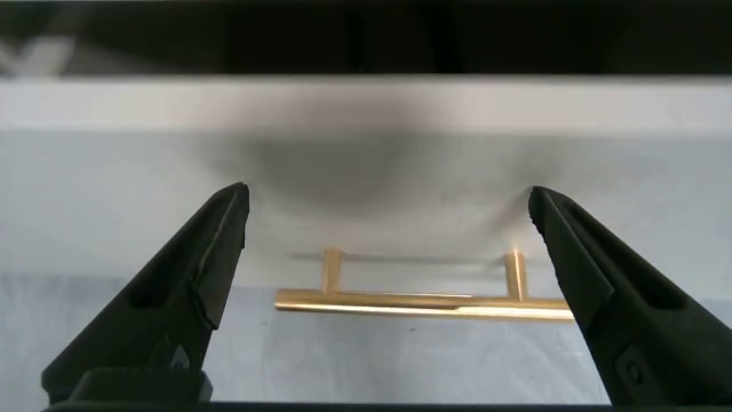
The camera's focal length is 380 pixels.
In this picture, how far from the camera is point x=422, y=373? 570 mm
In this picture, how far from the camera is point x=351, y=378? 581 mm
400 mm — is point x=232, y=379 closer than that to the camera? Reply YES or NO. NO
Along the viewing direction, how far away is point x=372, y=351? 583 mm
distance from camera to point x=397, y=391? 576 mm
